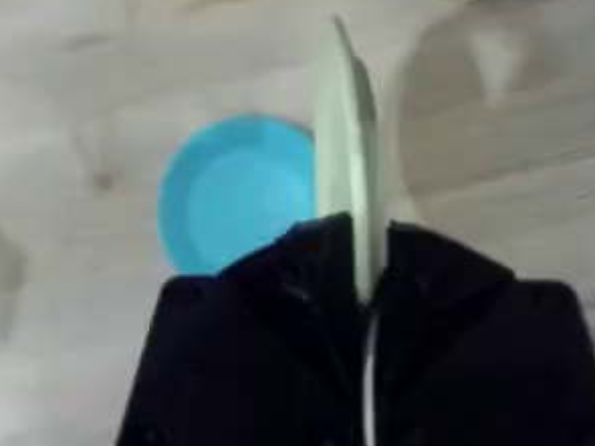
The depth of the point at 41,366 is 49.4cm.
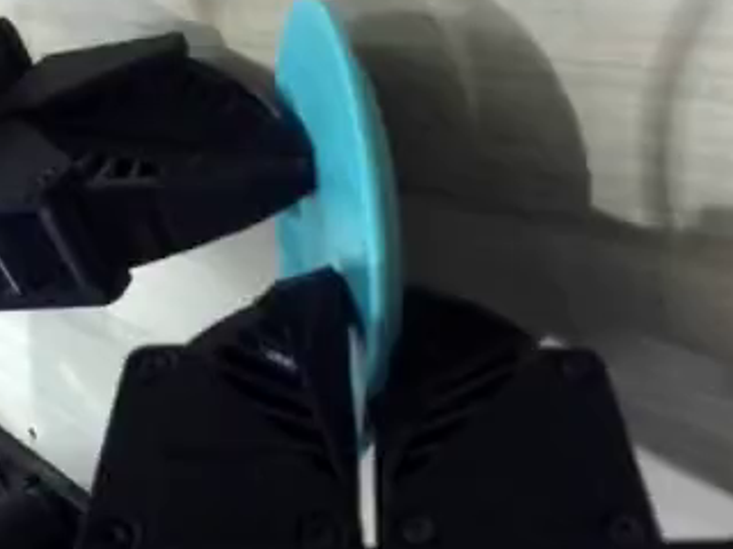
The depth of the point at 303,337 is 16.5cm.
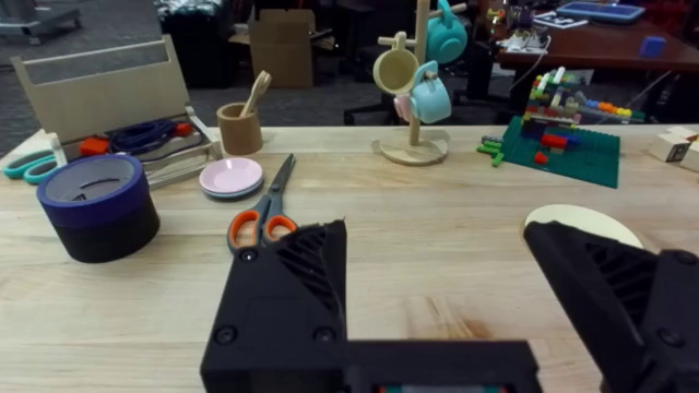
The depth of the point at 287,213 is 47.7cm.
